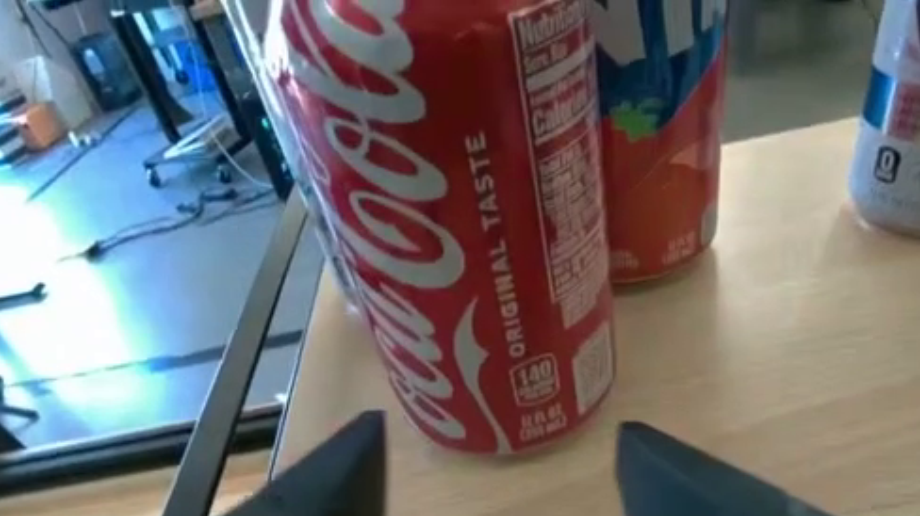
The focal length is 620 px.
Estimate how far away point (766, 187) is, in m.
0.245
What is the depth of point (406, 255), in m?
0.122
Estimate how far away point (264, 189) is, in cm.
312.6
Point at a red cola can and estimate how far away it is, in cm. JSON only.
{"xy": [438, 89], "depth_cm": 10.1}
